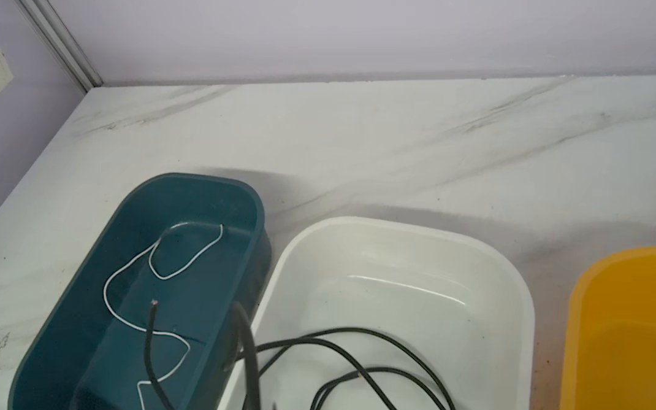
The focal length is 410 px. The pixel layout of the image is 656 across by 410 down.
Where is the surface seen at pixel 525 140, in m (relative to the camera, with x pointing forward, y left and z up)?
(0.418, -0.173, 0.055)

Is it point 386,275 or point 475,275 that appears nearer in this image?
point 475,275

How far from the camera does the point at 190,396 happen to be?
0.262 meters

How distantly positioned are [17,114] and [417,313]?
65.3 centimetres

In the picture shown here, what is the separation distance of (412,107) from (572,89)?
0.142 m

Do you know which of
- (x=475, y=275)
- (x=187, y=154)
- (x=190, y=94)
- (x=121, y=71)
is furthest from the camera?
(x=121, y=71)

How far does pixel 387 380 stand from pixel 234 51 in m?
0.451

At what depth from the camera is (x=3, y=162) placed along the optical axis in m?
0.571

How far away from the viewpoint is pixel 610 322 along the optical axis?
0.307m

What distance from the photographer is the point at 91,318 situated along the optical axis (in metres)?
0.353

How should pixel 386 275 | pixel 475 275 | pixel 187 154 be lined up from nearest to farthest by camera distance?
pixel 475 275 → pixel 386 275 → pixel 187 154

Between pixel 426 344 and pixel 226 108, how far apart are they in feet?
1.229

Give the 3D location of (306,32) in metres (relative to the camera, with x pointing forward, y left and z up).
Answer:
(0.521, 0.031, 0.201)

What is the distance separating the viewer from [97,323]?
14.17 inches

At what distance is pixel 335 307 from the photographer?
349 millimetres

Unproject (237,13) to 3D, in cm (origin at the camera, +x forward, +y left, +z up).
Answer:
(52.5, 12.1, 23.3)

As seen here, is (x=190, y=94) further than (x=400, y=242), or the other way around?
(x=190, y=94)

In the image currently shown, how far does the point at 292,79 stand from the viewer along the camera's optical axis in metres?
0.584

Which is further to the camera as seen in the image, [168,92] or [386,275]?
[168,92]

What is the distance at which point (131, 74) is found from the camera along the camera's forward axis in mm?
668

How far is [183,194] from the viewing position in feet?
1.323

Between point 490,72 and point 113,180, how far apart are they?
18.69 inches

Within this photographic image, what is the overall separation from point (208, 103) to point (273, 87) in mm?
95
